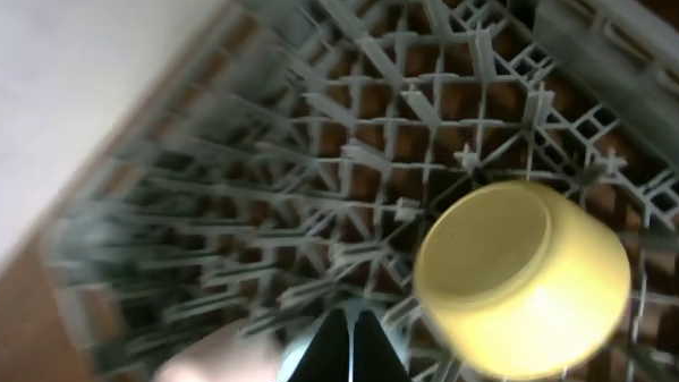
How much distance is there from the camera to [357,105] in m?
0.34

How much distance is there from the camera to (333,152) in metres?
0.35

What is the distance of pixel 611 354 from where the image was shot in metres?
0.25

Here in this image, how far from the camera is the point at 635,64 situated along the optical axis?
0.21 metres

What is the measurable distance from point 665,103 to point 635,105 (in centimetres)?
1.9

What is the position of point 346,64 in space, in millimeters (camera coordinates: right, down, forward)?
(7, -121, 352)

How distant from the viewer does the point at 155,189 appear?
0.41 m

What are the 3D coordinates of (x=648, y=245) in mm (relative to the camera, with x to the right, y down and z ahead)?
(204, 36, 237)

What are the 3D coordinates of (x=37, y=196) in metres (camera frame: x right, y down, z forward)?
(-0.434, 0.008, 0.530)

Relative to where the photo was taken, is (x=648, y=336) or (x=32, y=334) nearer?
(x=648, y=336)

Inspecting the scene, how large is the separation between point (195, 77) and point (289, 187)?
0.13 m

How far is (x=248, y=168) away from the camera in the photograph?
38.6cm

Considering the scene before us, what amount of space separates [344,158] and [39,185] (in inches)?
18.10

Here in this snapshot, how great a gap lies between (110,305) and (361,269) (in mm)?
271

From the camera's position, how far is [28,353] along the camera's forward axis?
0.56m

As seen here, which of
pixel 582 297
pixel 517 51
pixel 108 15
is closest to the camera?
pixel 582 297

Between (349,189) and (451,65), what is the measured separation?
0.452 feet

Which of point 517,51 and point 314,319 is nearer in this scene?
point 517,51

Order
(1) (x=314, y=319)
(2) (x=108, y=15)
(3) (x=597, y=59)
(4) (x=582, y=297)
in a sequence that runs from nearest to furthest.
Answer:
(4) (x=582, y=297) < (3) (x=597, y=59) < (1) (x=314, y=319) < (2) (x=108, y=15)

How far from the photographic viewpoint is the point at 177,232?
41.9 centimetres

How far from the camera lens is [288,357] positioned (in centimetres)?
24.4

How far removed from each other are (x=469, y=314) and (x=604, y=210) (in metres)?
0.14

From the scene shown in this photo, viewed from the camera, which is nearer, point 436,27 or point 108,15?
point 436,27
